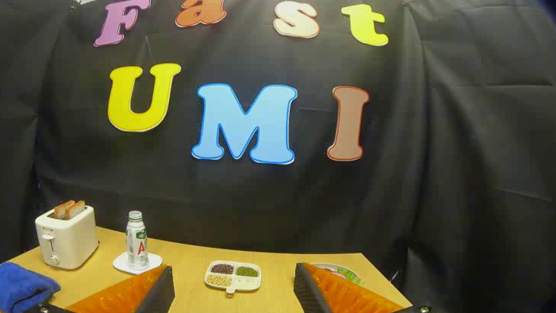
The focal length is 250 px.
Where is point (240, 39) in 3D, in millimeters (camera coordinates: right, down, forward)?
(-125, -530, 874)

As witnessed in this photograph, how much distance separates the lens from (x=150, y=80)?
85.0cm

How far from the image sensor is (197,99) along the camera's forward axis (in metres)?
0.863

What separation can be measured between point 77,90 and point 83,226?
738 mm

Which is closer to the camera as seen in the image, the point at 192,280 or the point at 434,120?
the point at 192,280

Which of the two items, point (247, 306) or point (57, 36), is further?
point (57, 36)

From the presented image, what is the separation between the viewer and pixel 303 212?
2.919 ft

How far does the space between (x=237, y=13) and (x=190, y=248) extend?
3.583 feet

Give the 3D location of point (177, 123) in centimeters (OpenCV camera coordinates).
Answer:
(-36.4, -14.6, 85.8)

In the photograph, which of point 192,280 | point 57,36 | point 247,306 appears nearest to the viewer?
point 247,306

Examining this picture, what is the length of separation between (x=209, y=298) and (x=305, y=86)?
842 mm

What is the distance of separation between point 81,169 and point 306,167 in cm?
93.9

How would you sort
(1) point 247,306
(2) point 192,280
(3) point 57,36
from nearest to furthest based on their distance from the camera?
(1) point 247,306, (2) point 192,280, (3) point 57,36

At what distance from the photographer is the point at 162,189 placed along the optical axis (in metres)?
0.852

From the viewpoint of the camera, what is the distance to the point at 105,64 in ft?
2.730

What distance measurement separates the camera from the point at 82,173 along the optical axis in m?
0.825

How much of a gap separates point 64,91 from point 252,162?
0.982 metres

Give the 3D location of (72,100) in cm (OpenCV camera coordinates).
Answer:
(-90.9, -31.9, 81.8)

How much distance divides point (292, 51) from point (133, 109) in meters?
0.672

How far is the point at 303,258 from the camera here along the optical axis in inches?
32.86

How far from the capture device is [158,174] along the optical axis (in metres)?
0.851

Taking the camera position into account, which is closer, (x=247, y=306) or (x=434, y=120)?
(x=247, y=306)

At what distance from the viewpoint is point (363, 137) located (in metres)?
0.907
